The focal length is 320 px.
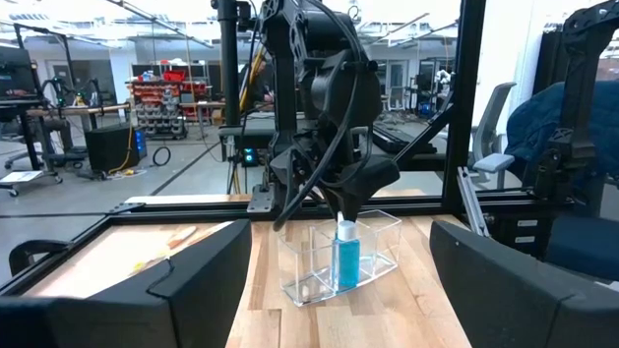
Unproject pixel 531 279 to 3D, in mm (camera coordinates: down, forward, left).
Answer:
(22, 64, -46)

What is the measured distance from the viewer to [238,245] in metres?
0.093

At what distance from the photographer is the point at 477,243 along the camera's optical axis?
8.5 cm

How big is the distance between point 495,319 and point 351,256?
0.371m

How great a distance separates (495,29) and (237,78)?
11.924ft

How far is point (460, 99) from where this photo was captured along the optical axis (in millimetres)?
623

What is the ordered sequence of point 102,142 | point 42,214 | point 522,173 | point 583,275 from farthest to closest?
1. point 102,142
2. point 42,214
3. point 522,173
4. point 583,275

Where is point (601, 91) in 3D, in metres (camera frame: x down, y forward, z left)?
(-0.346, 1.318, -1.231)

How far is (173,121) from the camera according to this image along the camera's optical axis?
5.148 m

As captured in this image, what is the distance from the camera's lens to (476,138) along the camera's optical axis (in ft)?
7.347

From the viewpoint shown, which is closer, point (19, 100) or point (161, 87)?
point (19, 100)

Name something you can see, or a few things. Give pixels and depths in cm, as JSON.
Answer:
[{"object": "station", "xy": [374, 243], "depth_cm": 56.3}]

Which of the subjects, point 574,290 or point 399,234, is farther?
point 399,234

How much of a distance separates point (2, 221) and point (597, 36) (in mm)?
3873

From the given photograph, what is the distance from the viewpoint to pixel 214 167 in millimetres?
4161

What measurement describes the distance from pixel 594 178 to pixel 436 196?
3.716 ft

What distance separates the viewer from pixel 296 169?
0.389 meters

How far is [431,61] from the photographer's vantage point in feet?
14.404
